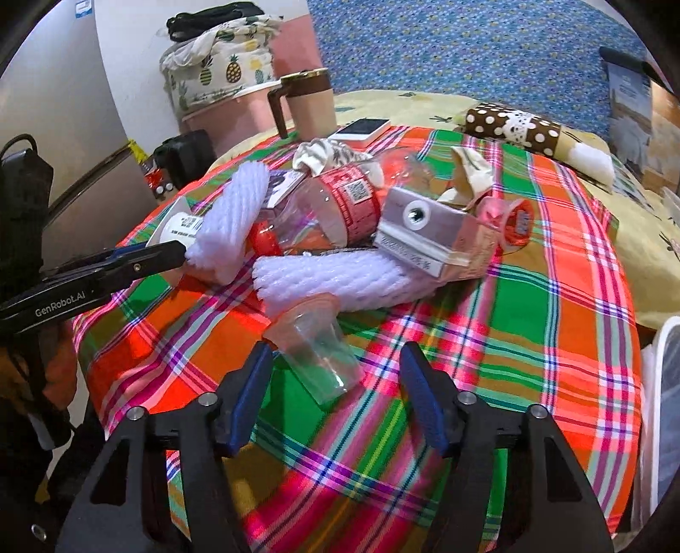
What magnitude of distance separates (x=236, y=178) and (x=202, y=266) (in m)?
0.073

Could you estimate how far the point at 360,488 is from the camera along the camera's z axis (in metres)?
0.091

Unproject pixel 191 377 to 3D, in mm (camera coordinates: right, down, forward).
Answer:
(-90, 60, 141)

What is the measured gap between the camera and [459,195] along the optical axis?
20.5 cm

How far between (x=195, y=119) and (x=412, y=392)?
1349 mm

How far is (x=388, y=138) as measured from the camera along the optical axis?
36.4cm

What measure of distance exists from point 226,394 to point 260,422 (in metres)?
0.052

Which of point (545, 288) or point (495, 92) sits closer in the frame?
point (545, 288)

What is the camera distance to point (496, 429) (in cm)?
6.0

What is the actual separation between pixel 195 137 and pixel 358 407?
120.9 centimetres

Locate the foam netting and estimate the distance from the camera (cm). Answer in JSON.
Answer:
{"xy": [340, 276], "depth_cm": 13.5}

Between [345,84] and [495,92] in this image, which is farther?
[345,84]

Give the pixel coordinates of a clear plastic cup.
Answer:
(319,349)

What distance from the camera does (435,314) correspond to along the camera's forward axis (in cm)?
15.0

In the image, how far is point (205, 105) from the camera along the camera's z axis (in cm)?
84.8

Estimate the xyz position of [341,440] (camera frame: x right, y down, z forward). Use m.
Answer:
(0.004, 0.075, 0.109)

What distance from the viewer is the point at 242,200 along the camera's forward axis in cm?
17.0

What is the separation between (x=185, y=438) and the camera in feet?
0.185
